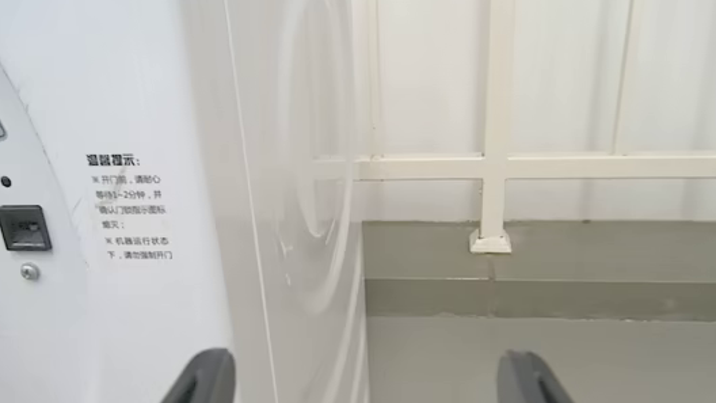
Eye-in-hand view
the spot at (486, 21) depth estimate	127.9 cm.
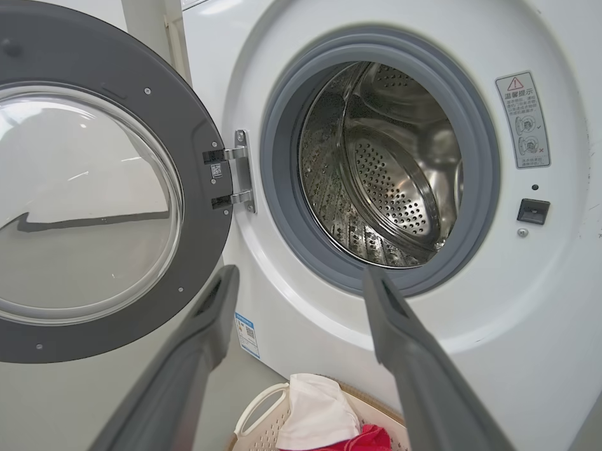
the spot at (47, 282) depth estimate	40.8 cm.
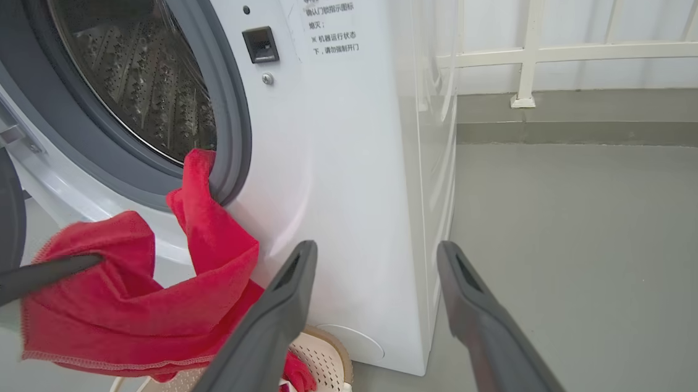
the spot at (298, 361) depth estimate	42.2 cm.
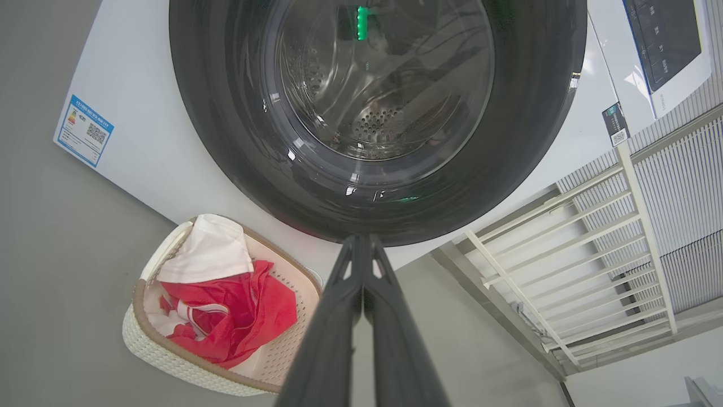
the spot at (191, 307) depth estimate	44.3 cm.
